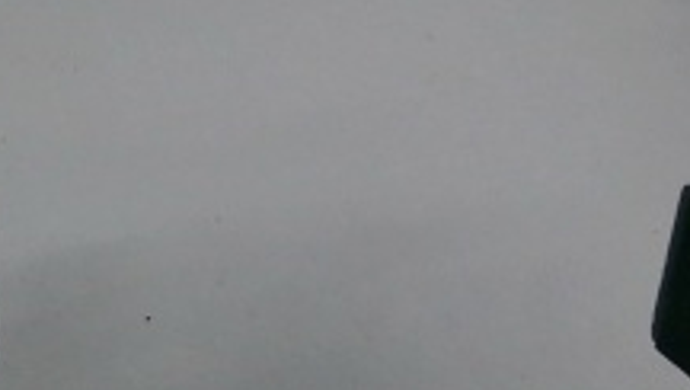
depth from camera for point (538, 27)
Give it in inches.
Approximately 8.0 inches

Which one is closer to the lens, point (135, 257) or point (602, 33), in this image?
Point (135, 257)

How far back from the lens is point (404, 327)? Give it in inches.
Approximately 5.5 inches

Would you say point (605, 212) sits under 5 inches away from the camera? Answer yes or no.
No

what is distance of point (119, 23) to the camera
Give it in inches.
Approximately 6.5 inches

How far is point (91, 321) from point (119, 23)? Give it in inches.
Approximately 3.1 inches

